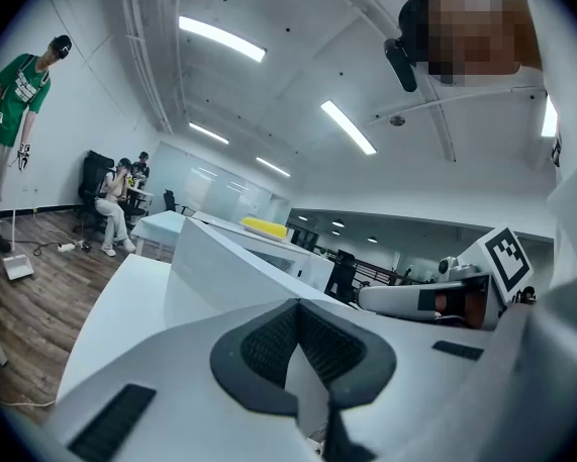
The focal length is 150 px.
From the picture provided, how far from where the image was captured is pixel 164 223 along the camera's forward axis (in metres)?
1.137

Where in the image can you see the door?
(227,268)

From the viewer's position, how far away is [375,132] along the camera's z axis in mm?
2629

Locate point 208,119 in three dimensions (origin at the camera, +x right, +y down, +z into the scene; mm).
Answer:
(-2686, -3642, 4051)

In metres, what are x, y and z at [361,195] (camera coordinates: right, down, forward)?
(1.879, -0.915, 3.631)

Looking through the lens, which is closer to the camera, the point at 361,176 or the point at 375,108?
the point at 375,108

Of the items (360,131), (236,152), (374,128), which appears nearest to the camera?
(360,131)

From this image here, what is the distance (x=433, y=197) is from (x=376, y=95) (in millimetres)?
2165

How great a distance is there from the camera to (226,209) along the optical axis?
5101 mm

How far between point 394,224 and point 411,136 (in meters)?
3.380

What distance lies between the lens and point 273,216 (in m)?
5.670

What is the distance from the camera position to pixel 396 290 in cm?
12.6

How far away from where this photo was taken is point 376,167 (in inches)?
131.15

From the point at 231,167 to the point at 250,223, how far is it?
5.395 meters

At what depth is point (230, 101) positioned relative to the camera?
3.238m

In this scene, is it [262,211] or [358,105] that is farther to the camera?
[262,211]

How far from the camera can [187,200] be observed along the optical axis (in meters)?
4.467

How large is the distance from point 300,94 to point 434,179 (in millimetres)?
3219
